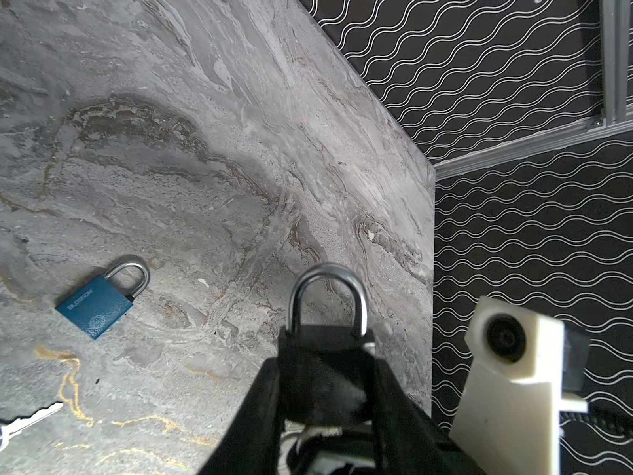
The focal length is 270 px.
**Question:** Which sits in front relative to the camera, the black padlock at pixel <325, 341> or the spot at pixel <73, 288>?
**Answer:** black padlock at pixel <325, 341>

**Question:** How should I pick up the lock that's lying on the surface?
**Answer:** Grip it firmly by the sides of its body, keeping the shackle clear.

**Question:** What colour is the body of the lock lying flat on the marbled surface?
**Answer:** It is blue.

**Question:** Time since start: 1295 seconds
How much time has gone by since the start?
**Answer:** 1295 seconds have gone by since the start.

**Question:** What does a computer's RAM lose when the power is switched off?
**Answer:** The data stored in it.

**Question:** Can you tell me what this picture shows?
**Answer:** A gripper holds a dark padlock above a grey marbled surface where another padlock and part of a key lie, with wavy-patterned dark panels to the right.

